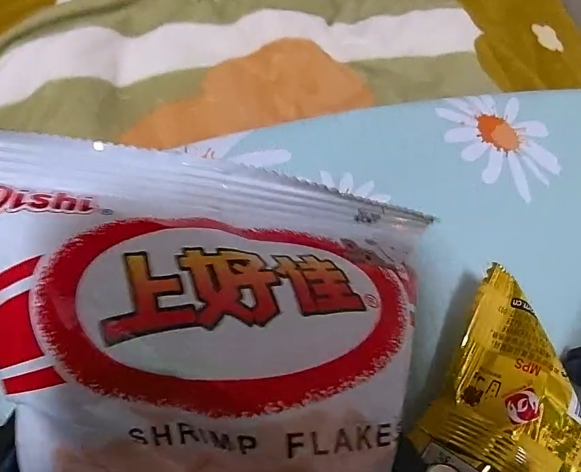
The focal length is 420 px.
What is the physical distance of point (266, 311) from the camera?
70 millimetres

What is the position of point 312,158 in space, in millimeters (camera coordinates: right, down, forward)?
(7, -24, 132)

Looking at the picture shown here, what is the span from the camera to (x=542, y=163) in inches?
5.73

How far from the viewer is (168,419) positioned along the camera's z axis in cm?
6.1

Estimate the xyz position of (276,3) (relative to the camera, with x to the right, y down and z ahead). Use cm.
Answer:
(-0.2, -22.6, 36.5)

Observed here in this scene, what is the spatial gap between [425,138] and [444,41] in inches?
12.74

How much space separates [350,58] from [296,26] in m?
0.057

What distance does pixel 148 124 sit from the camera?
0.310 metres

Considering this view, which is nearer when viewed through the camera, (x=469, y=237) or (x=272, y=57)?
(x=469, y=237)

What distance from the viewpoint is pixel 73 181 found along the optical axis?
0.067 m

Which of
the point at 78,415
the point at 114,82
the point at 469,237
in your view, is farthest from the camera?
the point at 114,82

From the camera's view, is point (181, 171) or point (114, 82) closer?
point (181, 171)

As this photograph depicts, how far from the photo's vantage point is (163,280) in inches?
2.63

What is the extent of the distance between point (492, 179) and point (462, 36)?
0.345m

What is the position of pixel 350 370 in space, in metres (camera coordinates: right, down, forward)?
(0.011, 0.023, 0.071)

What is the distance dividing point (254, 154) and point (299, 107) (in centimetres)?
21.8

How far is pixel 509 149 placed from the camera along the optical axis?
14.5 centimetres

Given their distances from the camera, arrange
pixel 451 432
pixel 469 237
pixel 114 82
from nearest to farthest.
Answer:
pixel 451 432 < pixel 469 237 < pixel 114 82

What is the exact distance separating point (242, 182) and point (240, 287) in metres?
0.020

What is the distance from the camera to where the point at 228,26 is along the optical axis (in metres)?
0.352

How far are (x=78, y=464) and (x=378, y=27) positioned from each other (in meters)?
0.429

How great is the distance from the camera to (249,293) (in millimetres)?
71

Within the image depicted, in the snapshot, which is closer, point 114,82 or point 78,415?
point 78,415
